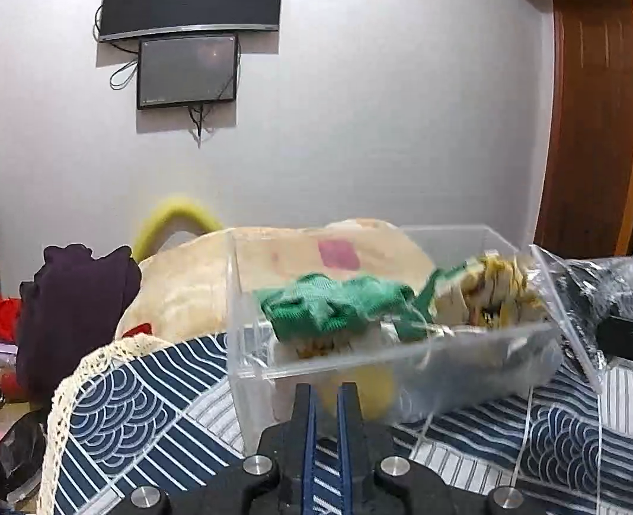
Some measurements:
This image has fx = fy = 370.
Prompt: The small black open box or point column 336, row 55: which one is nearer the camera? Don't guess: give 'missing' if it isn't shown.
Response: missing

Prompt: Do you think the purple garment or point column 356, row 158 is closer to the camera? Don't guess: give 'missing' if it isn't shown.
Response: The purple garment is closer to the camera.

Prompt: Tell me how far into the scene point column 322, row 27 sits, measured from the camera.
Response: The camera is 1.37 meters from point column 322, row 27.

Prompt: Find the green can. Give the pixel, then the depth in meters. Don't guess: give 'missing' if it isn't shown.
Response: missing

